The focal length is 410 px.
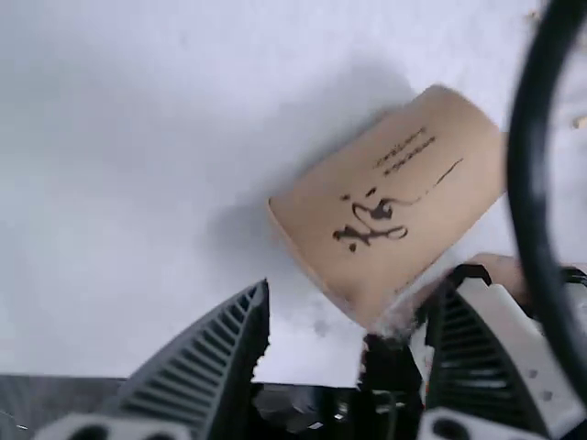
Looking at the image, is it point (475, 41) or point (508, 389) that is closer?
point (508, 389)

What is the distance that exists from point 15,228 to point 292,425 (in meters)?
0.201

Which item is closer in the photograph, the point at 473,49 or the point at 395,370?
the point at 473,49

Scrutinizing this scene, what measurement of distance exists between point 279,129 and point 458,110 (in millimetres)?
83

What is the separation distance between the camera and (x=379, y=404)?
25.8cm

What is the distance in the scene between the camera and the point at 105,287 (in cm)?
23.6

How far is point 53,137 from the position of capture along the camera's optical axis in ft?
0.672

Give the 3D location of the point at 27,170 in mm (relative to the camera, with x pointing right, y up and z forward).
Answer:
(-136, 25, 212)

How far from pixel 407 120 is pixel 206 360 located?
11.5cm

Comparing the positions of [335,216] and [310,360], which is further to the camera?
[310,360]

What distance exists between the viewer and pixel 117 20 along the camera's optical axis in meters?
0.185

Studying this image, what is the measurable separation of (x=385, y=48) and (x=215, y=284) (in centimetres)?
15.0

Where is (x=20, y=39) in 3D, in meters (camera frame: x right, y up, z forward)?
(-0.125, 0.082, 0.189)

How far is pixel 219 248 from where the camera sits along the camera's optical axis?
0.226 metres

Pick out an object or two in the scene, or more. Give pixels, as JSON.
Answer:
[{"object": "black cable", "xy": [541, 156]}]

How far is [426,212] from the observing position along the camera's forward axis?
0.495 ft

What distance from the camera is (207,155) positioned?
20.7 cm

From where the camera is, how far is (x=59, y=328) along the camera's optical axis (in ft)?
0.811
